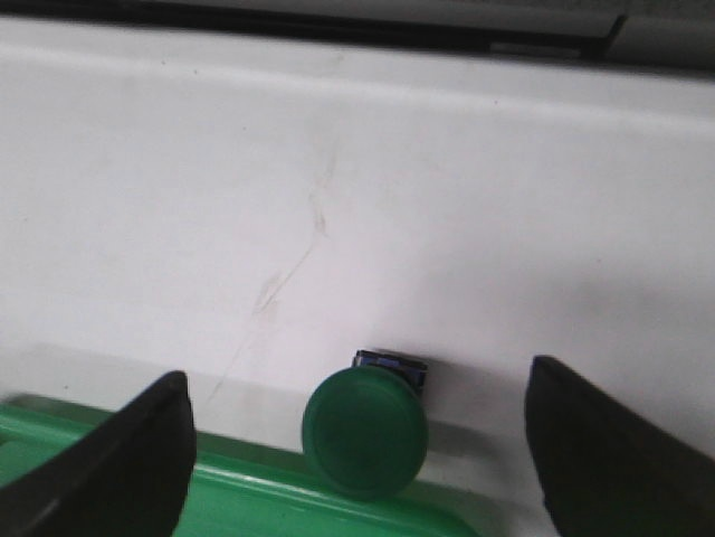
What is the depth value of the surface at (476, 468), in metres?
=> 0.228 metres
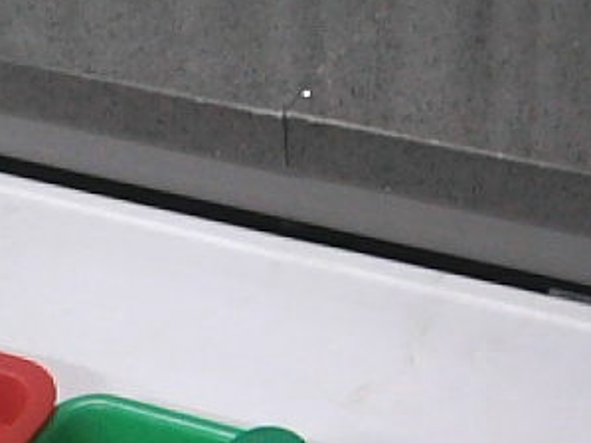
What is the depth value of the surface at (408, 46), in metres?
=> 0.673 metres
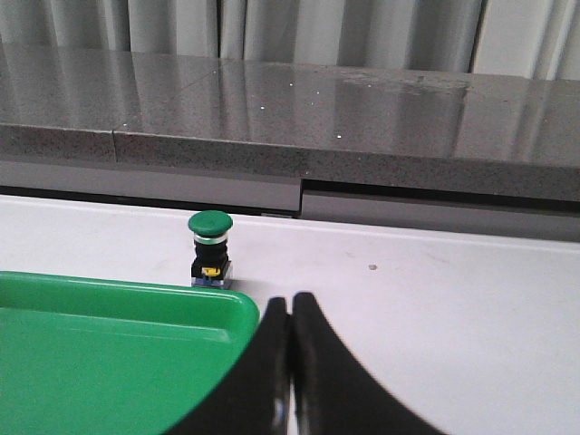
What is the depth value of the surface at (325, 156), in metres?
=> 0.508 metres
